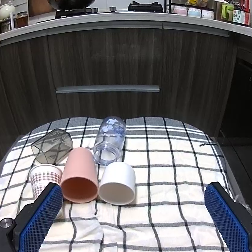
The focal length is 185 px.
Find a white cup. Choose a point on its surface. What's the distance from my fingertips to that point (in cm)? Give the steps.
Where the fingertips would meet: pixel (135, 183), depth ≈ 12.9 cm
White cup: pixel (118, 181), depth ≈ 31.1 cm
Ahead = object depth - fingertip depth = 31.1 - 12.9 = 18.2 cm
Right of the fingertips ≈ -2.9 cm
Down from the fingertips ≈ 4.8 cm
Total distance = sqrt(ahead^2 + right^2 + down^2) = sqrt(18.2^2 + (-2.9)^2 + 4.8^2) = 19.0 cm
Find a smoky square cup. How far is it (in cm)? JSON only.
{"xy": [53, 148], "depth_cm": 43.6}
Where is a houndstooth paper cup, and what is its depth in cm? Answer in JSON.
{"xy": [42, 178], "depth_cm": 31.0}
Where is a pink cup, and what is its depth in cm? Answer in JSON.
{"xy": [80, 175], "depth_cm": 31.2}
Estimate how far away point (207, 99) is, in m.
1.002
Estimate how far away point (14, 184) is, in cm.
36.3
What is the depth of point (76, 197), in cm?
34.4
